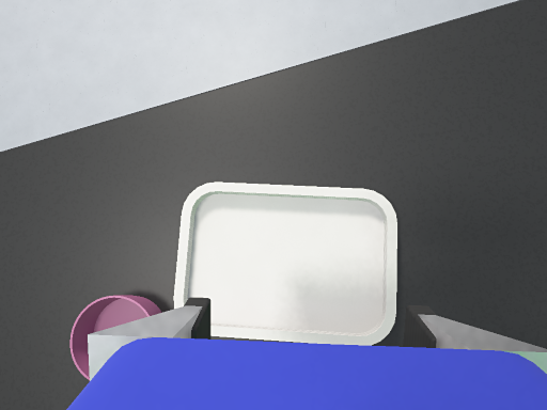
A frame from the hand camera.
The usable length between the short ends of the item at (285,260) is 12.7 cm.
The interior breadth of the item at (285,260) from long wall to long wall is 8.6 cm.
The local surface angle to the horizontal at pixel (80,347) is 87 deg.
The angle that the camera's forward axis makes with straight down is 9 deg.
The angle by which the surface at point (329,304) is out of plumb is 90 deg.
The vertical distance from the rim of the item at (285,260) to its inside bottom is 1.0 cm.
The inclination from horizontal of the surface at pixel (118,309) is 0 deg.
